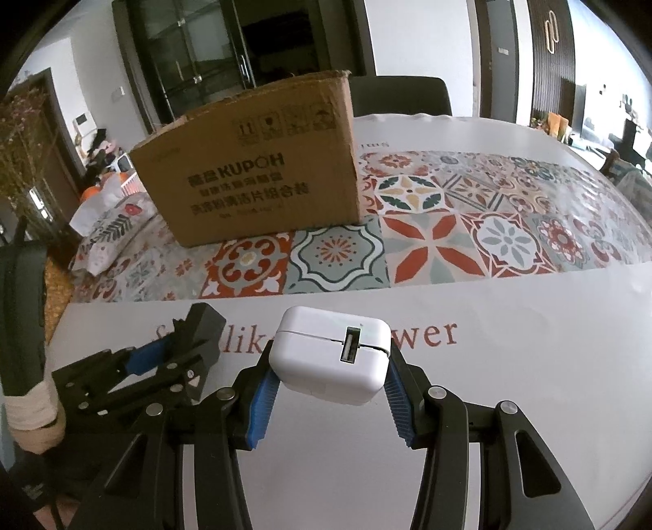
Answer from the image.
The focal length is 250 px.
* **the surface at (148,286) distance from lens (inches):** 10.0
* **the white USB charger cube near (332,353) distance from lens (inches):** 3.3
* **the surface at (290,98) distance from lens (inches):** 6.0
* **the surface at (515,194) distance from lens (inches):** 10.2
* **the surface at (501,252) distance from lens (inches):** 7.9
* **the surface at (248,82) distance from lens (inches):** 43.6
